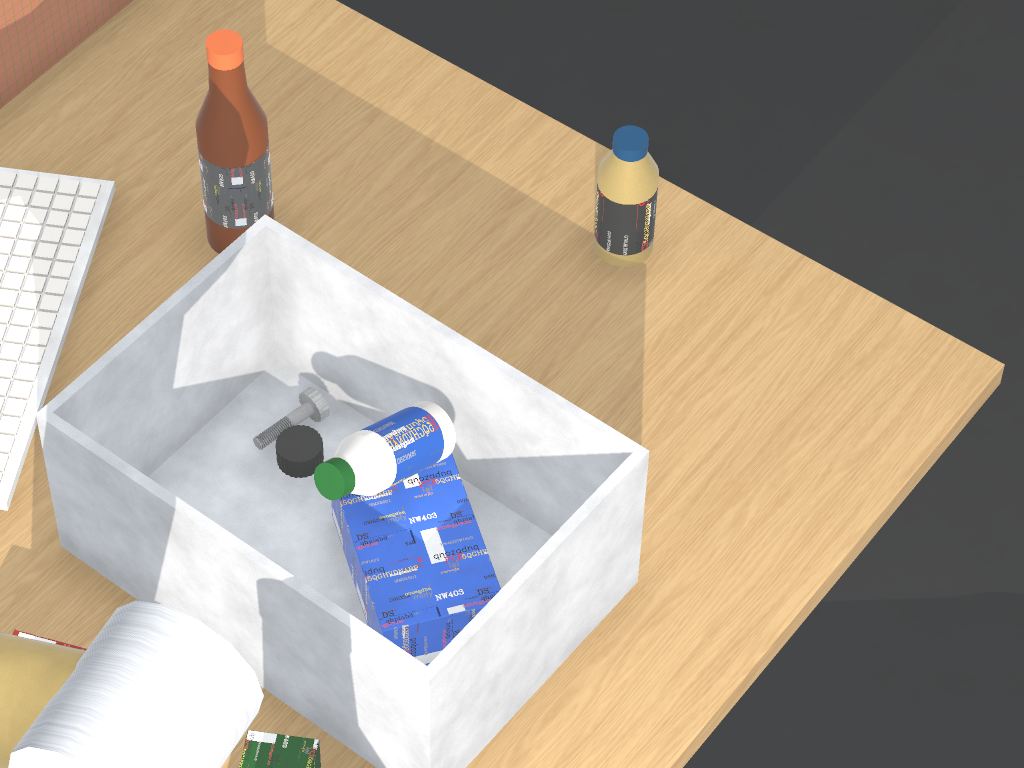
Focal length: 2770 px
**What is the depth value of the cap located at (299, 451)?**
224 cm

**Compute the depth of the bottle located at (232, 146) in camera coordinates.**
229 cm

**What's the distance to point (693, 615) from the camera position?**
217 cm

